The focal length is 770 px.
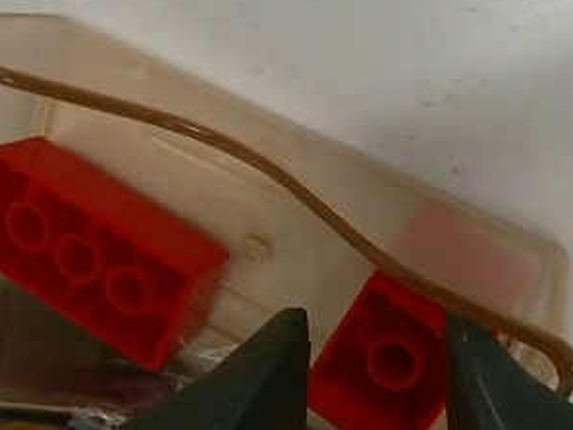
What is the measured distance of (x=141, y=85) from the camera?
0.210 m

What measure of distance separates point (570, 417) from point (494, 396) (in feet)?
0.034

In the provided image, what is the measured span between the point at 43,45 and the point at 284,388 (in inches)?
5.50

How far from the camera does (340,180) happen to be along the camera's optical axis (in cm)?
19.4

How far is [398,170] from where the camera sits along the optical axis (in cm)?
18.8

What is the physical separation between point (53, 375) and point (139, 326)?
0.079 ft

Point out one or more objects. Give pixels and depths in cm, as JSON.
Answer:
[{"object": "small red brick", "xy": [392, 369], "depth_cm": 17.6}, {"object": "long red brick", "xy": [91, 251], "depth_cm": 20.1}]

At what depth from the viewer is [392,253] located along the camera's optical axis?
0.631 ft

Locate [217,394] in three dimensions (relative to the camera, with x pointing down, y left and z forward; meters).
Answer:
(0.023, 0.009, 0.100)

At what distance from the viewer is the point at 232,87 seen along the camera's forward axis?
20.0 centimetres

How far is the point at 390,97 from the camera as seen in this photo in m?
0.184

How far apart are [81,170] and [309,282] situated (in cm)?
6.8

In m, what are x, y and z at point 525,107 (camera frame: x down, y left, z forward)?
(-0.025, -0.056, 0.172)

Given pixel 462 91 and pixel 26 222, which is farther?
pixel 26 222

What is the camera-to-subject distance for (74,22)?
0.213 metres

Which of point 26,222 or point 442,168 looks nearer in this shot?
point 442,168

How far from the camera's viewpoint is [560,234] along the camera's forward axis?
176 mm

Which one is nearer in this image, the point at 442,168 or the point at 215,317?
the point at 442,168
